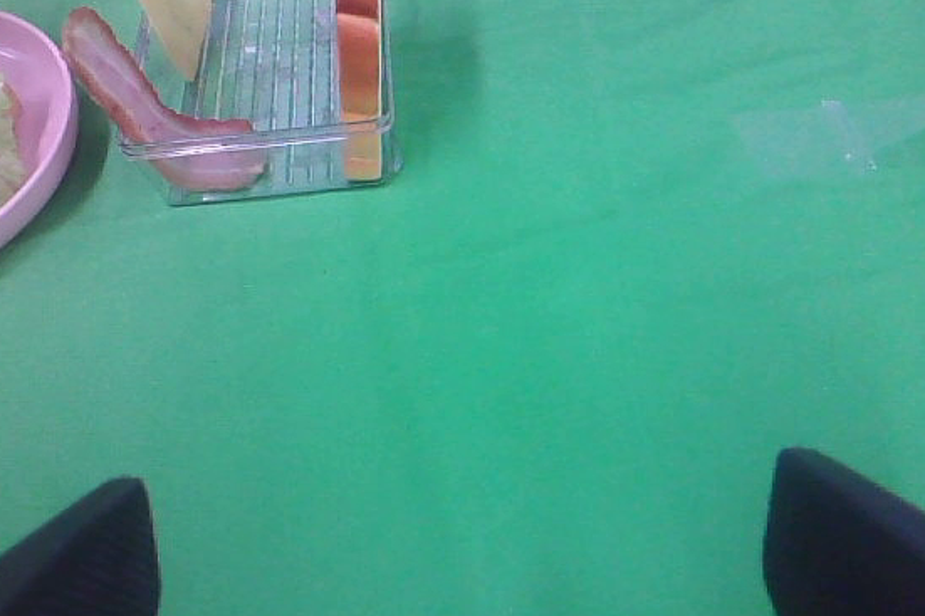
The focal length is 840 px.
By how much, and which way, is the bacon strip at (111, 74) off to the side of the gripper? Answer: Left by 14.7 centimeters
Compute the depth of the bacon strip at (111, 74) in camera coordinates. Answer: Around 39.0 centimeters
